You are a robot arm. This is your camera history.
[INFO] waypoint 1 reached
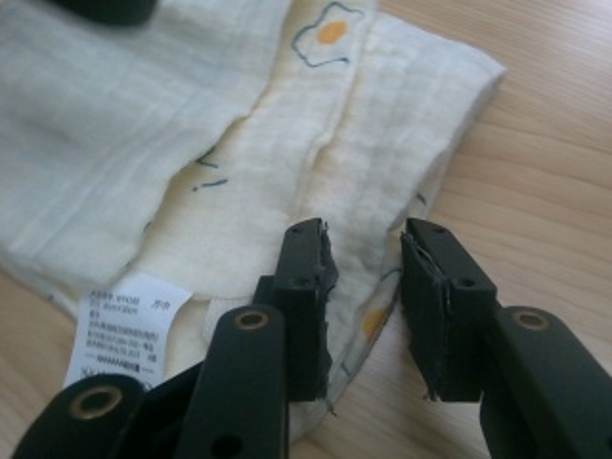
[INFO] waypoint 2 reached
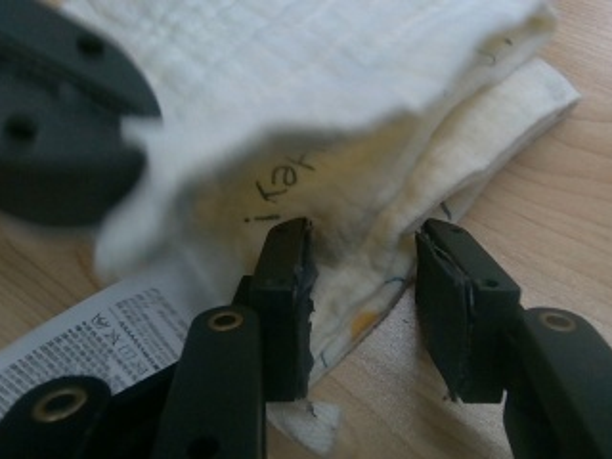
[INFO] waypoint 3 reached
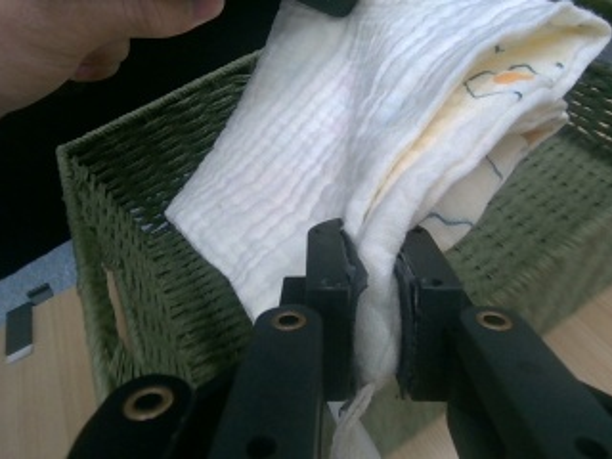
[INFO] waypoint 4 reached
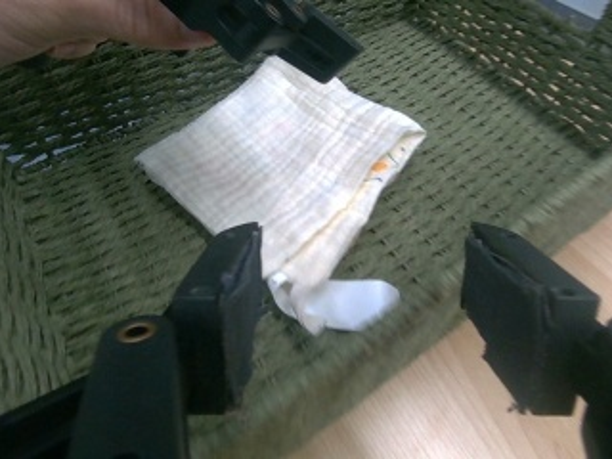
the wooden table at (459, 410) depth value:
207 mm
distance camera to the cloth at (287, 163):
275 mm
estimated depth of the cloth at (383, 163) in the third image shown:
106 mm
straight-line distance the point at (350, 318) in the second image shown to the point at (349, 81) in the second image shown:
50 mm
